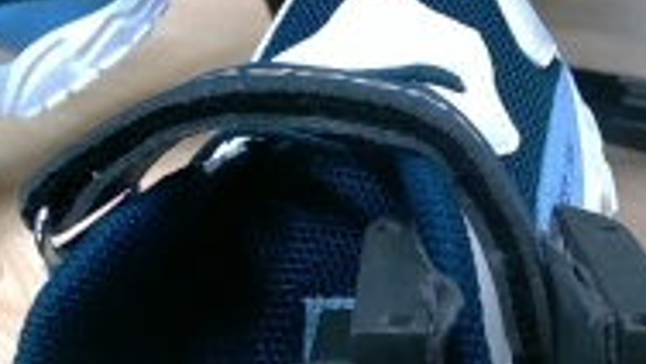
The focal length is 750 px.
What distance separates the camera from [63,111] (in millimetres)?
491

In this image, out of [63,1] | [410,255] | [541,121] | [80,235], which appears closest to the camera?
[410,255]

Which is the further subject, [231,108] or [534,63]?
[534,63]

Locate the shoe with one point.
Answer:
(390, 159)

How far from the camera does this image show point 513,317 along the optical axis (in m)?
0.093

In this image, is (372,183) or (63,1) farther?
(63,1)

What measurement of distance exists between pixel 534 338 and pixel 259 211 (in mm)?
63

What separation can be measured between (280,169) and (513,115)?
0.155 feet

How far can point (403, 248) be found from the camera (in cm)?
9.5

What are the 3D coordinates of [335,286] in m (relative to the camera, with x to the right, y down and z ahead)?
(0.003, 0.019, 0.133)

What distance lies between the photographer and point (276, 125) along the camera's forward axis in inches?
4.05

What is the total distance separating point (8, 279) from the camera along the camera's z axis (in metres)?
0.359

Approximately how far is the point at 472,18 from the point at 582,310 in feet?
0.325

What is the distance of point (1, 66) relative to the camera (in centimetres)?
36.9

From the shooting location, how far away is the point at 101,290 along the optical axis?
116 millimetres

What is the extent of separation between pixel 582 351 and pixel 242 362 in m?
0.072

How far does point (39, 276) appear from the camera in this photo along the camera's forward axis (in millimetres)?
352

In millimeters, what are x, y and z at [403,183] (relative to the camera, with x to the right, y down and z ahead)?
(12, 0, 112)
